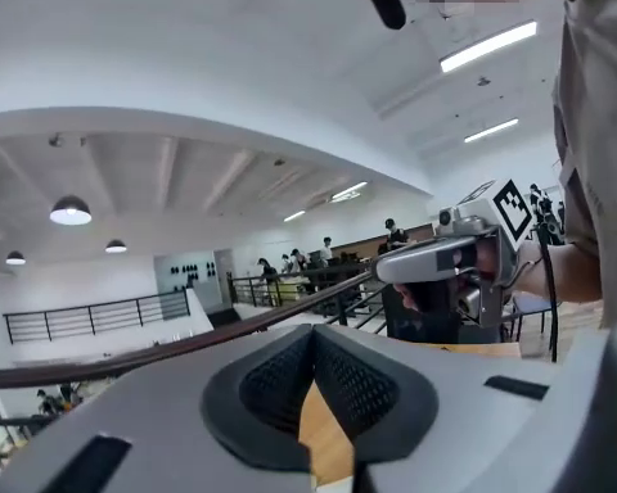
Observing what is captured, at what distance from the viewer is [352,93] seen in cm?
228.0

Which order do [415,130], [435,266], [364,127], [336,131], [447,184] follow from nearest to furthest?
[435,266]
[336,131]
[364,127]
[415,130]
[447,184]

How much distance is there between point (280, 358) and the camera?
83 millimetres

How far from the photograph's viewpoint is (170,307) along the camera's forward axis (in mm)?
4377

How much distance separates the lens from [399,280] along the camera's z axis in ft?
0.556

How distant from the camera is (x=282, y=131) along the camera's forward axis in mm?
1243

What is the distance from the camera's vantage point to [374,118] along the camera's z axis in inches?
101.37

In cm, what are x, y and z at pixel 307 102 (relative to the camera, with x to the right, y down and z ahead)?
(-1.5, -134.3, 152.5)

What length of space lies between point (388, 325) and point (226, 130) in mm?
1570

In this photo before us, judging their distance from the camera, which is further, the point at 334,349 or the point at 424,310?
the point at 424,310

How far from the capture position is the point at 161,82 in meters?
0.710

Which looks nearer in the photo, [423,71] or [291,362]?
[291,362]

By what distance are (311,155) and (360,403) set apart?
1.691 meters

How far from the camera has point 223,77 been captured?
3.209ft

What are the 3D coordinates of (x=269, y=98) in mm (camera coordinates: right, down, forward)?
(-309, -1125, 1224)

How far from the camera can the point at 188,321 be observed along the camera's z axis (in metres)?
4.258

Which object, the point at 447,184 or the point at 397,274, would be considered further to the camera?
the point at 447,184

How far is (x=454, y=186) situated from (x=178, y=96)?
5.270 metres

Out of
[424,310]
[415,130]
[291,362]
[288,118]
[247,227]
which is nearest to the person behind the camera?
[291,362]

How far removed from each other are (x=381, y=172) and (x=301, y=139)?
129.8cm

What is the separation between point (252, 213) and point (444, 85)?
5559 mm

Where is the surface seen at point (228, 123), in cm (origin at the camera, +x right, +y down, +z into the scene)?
(-48.1, -71.5, 97.0)

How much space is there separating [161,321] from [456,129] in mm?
8257
